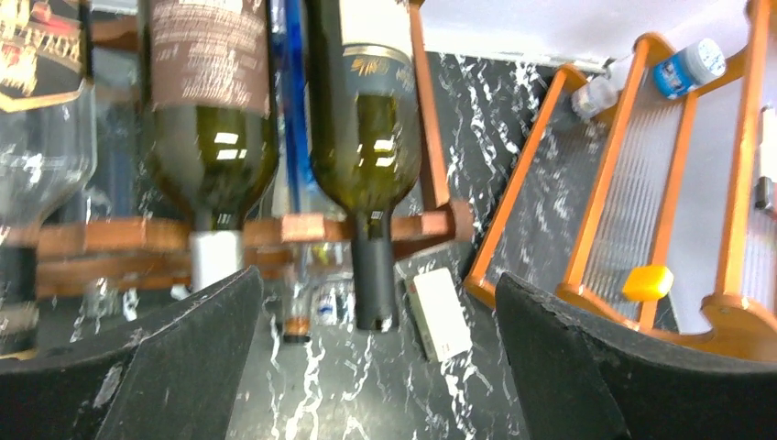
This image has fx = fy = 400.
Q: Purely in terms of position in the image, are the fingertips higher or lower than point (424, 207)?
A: Lower.
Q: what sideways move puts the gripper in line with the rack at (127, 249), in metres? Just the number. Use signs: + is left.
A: +0.130
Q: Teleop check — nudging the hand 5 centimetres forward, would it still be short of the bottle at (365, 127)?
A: Yes.
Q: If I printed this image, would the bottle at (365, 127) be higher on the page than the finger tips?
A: Yes.
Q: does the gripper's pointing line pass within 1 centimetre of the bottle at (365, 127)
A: No.
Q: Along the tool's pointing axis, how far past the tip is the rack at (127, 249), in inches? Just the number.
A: 1.5
